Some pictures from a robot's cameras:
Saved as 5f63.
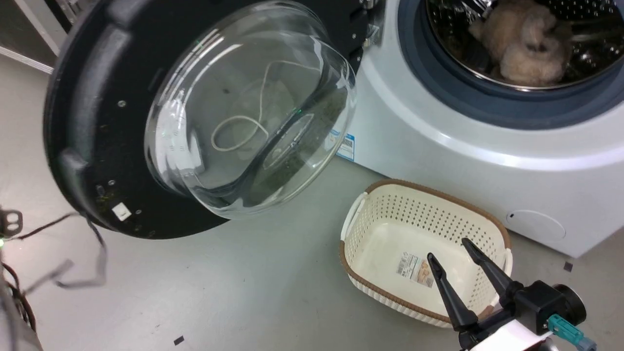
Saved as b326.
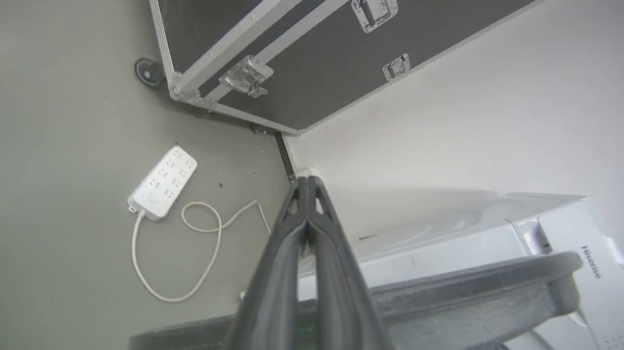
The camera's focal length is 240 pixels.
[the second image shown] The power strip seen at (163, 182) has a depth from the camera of 25.7 in.
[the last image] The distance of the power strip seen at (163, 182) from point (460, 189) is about 42.3 in.
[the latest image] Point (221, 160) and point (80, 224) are 18.6 in apart.
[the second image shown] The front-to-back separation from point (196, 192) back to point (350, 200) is 16.7 in.
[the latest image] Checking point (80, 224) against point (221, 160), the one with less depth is point (80, 224).
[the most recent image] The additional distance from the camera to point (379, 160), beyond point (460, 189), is 6.6 in.
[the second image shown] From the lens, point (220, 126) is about 38.5 in away.
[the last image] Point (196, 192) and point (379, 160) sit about 31.5 in from each other.
